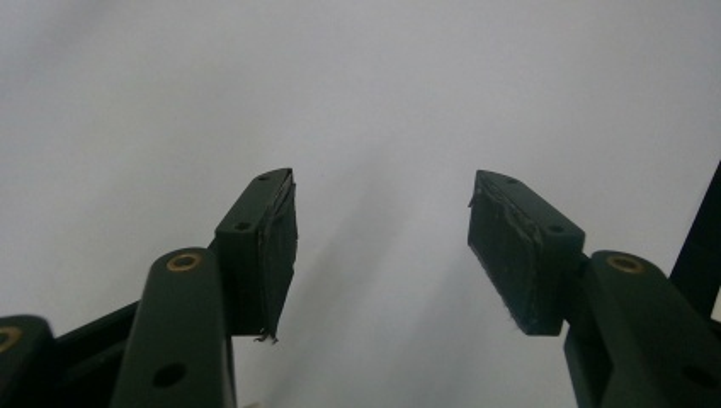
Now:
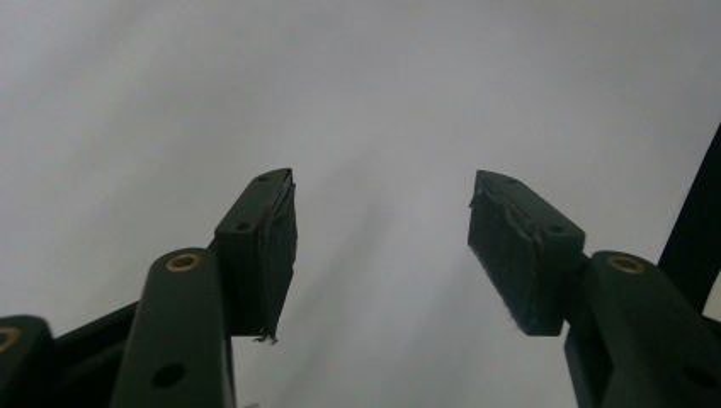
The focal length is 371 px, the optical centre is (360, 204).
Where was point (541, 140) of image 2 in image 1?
[549, 137]
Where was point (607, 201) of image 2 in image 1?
[620, 201]
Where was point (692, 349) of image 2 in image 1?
on the gripper
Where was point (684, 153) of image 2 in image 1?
[702, 148]
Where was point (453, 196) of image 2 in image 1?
[455, 199]
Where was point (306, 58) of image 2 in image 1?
[298, 53]
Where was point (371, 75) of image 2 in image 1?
[368, 70]
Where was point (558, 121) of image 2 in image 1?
[568, 116]
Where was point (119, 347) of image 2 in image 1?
on the gripper
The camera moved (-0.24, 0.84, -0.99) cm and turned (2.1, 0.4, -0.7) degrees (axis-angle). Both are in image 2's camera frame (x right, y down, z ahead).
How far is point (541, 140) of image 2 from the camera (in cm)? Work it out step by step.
Same point in image 1: (549, 137)
Lens distortion: small
Without the rotation = (549, 137) rotated by (-2.1, -0.4, 0.7) degrees = (545, 153)
Shift in y = 153 − 140 = 13 px
Pixels from centre = 153 − 204 = -51 px
Depth = (focal length × move down − pixels from centre × move ahead) ÷ shift = (371 × 0.84 − (-51) × (-0.99)) ÷ 13 = (311.64 − 50.49) ÷ 13 = 261.15 ÷ 13 = 20.1 cm
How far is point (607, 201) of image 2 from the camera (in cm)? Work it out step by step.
Same point in image 1: (620, 201)
Lens distortion: small
Without the rotation = (620, 201) rotated by (-2.1, -0.4, 0.7) degrees = (616, 218)
Shift in y = 218 − 201 = 17 px
Pixels from centre = 218 − 204 = 14 px
Depth = (focal length × move down − pixels from centre × move ahead) ÷ shift = (371 × 0.84 − 14 × (-0.99)) ÷ 17 = (311.64 − (-13.86)) ÷ 17 = 325.5 ÷ 17 = 19.1 cm
